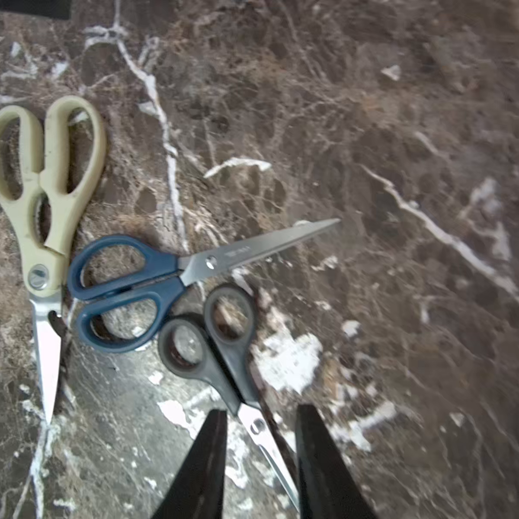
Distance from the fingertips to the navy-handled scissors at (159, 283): 4.4 inches.
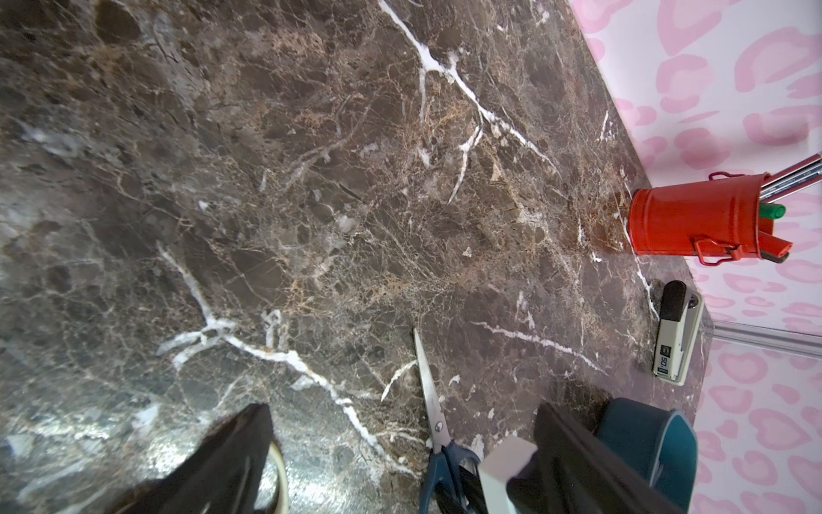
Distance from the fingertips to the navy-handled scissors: 7.1 inches.
